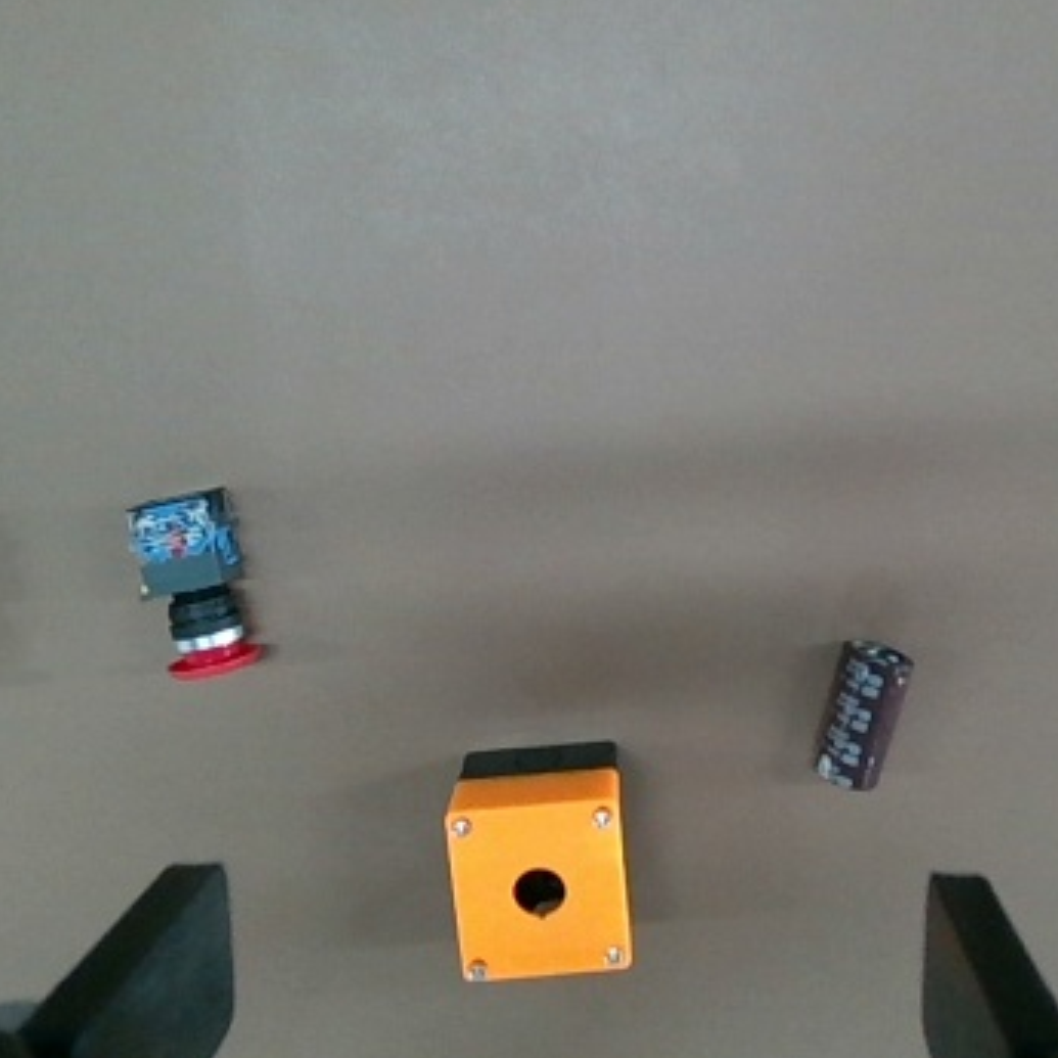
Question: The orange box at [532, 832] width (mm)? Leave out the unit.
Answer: 72

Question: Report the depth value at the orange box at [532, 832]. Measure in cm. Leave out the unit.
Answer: 49.7

